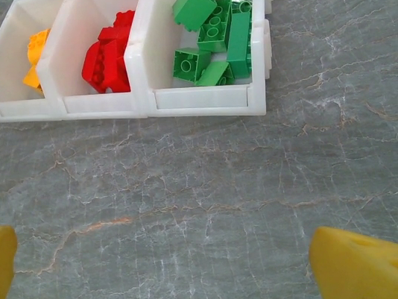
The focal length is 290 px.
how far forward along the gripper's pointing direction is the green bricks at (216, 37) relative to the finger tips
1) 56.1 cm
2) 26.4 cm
2)
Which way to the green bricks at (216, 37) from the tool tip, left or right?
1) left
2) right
2)
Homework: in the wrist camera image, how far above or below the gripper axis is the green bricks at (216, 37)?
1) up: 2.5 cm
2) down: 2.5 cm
1)
